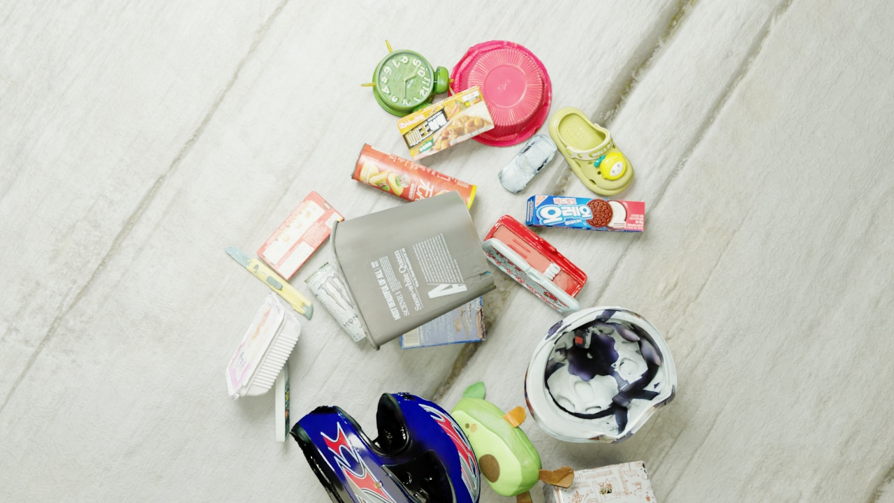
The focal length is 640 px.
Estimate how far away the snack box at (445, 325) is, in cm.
117.2
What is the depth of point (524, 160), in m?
1.147
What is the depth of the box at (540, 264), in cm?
114.2
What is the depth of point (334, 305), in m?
1.113
